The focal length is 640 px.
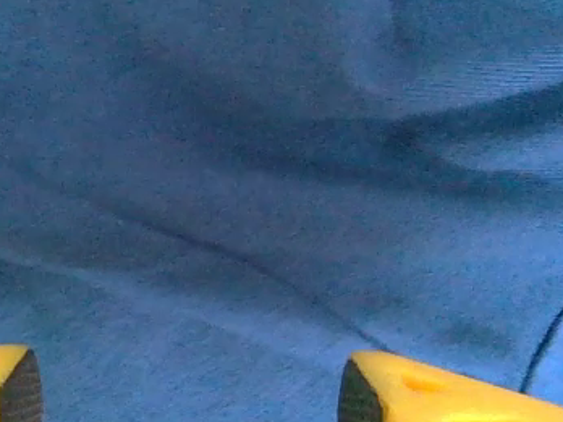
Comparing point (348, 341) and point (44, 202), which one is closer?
point (44, 202)

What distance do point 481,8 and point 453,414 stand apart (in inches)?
2.48

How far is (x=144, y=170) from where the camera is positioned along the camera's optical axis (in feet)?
0.352

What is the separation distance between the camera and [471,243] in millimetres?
128

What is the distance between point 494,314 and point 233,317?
2.07 inches

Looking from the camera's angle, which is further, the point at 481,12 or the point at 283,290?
the point at 283,290

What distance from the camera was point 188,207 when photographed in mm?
112

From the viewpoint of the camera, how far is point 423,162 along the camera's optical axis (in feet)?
0.398

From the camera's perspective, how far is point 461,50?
0.107 metres

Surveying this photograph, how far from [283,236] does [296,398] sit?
0.128 feet

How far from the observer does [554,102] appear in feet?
0.379

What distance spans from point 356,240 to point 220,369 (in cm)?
3.8

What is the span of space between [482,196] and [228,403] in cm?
6.5

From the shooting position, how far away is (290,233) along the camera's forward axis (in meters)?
0.121

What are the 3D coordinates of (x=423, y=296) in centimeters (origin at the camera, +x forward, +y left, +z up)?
(13.1, -2.7, -1.6)

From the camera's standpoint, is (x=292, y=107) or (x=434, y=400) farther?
(x=292, y=107)

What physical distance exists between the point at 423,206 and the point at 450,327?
27 millimetres

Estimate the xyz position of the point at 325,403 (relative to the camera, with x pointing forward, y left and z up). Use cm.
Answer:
(14.2, -0.9, -4.0)

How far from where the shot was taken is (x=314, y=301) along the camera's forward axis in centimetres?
12.8

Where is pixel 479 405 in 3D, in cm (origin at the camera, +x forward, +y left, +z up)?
(8.0, -2.2, -2.2)

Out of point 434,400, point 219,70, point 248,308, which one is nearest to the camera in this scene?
point 434,400

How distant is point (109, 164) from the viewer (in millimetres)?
106

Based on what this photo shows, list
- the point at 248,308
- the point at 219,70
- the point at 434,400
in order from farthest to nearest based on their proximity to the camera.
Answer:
1. the point at 248,308
2. the point at 219,70
3. the point at 434,400
